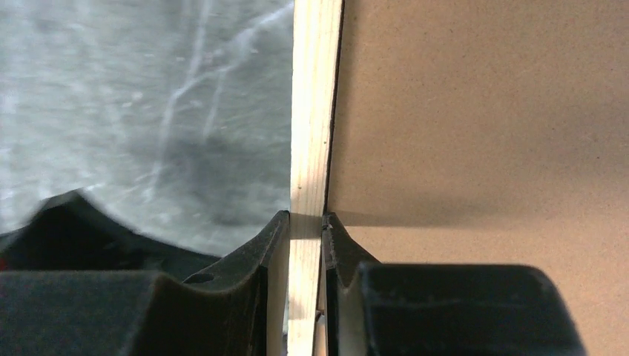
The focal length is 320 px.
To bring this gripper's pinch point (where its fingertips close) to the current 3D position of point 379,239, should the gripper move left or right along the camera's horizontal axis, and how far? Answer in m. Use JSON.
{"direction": "right", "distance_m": 0.036}

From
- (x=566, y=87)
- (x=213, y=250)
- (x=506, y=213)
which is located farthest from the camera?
(x=213, y=250)

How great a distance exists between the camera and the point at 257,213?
9.77 inches

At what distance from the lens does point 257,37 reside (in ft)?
0.597

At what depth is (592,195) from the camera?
14.8 centimetres

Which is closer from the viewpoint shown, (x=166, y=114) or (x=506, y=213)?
(x=506, y=213)

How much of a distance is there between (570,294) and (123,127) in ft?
1.009

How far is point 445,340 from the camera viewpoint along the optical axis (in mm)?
29

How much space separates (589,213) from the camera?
152 millimetres

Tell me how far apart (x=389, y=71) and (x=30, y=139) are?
1.027ft

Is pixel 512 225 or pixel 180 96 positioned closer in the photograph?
pixel 512 225

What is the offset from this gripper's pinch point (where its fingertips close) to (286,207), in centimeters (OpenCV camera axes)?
(-1.9, 0.4, 8.9)

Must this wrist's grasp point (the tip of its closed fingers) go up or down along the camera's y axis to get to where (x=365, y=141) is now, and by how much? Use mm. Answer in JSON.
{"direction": "up", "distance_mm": 35}

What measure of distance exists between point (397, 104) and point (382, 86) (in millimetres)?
10

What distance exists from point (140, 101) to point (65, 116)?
7.9 cm

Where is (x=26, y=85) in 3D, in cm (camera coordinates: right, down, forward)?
(-22.7, -7.0, 24.5)

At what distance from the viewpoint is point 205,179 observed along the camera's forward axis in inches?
9.64

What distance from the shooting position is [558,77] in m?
0.128

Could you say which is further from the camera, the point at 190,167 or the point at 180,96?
the point at 190,167

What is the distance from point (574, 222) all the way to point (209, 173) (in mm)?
225

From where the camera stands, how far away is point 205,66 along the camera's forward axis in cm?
19.9

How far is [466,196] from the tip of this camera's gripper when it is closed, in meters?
0.077

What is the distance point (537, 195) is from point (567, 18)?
76 mm

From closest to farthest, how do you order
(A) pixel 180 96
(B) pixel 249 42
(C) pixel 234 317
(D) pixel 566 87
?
(C) pixel 234 317
(D) pixel 566 87
(B) pixel 249 42
(A) pixel 180 96

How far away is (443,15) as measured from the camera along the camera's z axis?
0.121 metres

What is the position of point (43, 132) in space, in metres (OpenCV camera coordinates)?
(-0.232, -0.037, 0.266)

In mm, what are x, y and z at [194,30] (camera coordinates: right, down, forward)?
(-74, -87, 189)
